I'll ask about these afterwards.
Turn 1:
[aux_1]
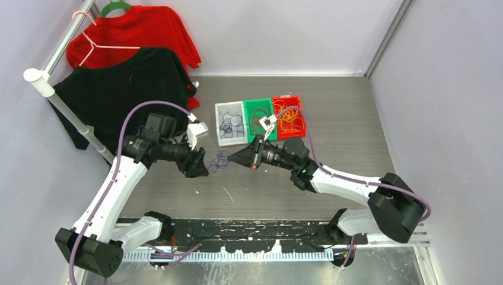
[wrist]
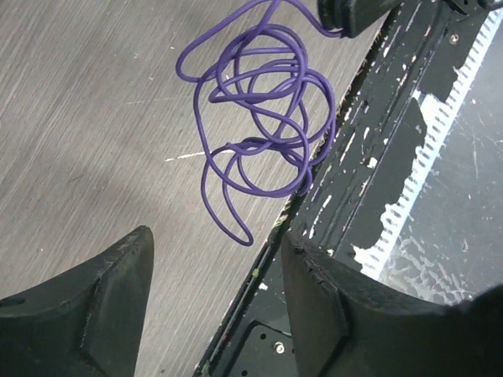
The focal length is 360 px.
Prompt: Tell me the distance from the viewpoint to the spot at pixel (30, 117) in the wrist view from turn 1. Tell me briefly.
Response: Estimated at 28.2 centimeters.

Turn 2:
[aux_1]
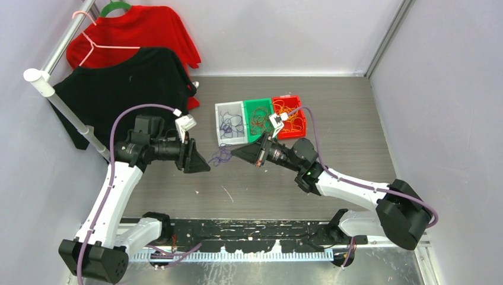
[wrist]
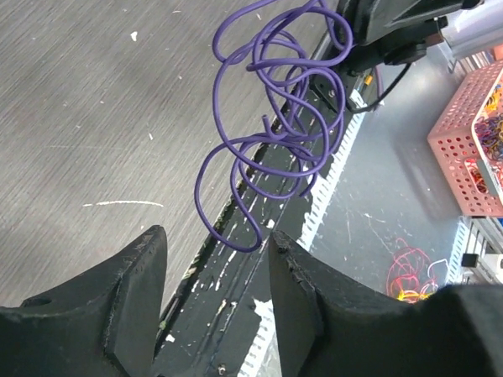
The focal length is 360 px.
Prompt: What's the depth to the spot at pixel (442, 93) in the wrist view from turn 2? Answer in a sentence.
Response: The camera is 77.2 centimeters from the spot at pixel (442, 93) in the wrist view from turn 2.

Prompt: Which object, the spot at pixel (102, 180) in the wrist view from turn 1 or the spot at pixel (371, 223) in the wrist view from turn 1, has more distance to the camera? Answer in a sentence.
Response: It's the spot at pixel (371, 223) in the wrist view from turn 1.

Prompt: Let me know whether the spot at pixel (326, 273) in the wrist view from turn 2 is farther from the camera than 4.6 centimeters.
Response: Yes

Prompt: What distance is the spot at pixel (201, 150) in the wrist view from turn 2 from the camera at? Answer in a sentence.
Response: The camera is 40.6 centimeters from the spot at pixel (201, 150) in the wrist view from turn 2.

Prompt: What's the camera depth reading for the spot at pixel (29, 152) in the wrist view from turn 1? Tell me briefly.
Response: Close to 28.4 centimeters.

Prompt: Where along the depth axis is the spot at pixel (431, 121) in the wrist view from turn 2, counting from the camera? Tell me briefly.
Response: Close to 73.2 centimeters.

